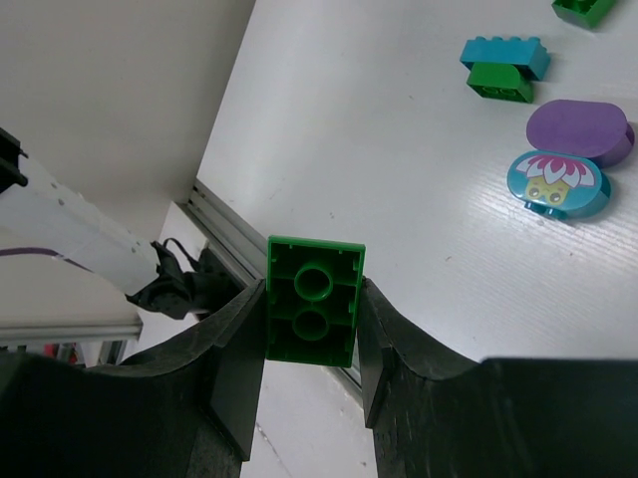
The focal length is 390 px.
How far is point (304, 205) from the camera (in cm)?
51.9
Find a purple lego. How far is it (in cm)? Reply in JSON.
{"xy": [590, 129], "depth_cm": 26.3}
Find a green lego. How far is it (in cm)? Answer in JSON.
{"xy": [315, 276], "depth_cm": 14.0}
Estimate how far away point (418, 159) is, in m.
0.399
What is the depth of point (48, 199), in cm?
37.4
